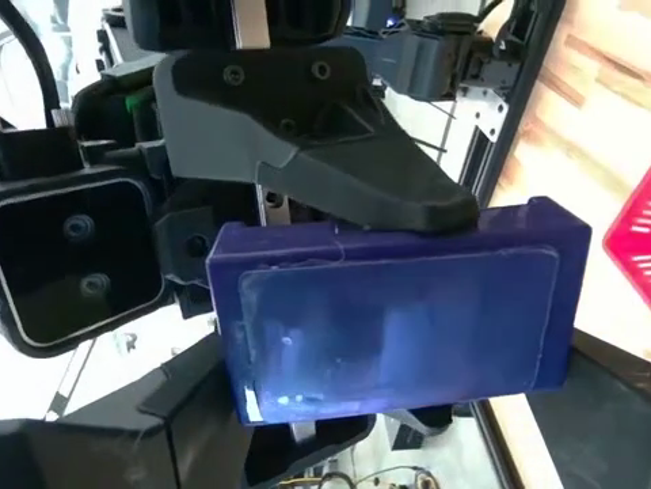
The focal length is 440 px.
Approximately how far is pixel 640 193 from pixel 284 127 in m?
0.26

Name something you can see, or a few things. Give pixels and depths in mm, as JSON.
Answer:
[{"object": "purple-blue digital timer", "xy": [399, 319], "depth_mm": 74}]

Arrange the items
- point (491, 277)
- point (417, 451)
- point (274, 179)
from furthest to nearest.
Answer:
1. point (417, 451)
2. point (274, 179)
3. point (491, 277)

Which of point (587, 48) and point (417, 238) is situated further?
point (587, 48)

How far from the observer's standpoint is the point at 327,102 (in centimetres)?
12.0

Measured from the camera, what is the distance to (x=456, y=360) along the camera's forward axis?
77 millimetres

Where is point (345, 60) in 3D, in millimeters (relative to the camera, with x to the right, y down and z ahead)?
(6, -51, 122)

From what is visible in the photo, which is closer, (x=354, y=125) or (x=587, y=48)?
(x=354, y=125)

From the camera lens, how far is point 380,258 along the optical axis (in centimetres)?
7.1

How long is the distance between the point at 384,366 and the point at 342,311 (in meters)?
0.01

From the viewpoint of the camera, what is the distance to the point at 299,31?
13.6cm

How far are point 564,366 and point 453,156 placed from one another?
0.62 meters

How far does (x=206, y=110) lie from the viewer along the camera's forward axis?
0.339ft

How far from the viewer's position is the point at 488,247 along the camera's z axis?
7.0 centimetres

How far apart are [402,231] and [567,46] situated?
1.533 feet

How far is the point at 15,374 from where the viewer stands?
9.112 ft

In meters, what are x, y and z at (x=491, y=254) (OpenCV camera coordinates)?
(0.027, 0.002, 0.070)

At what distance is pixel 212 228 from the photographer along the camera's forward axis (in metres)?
0.14
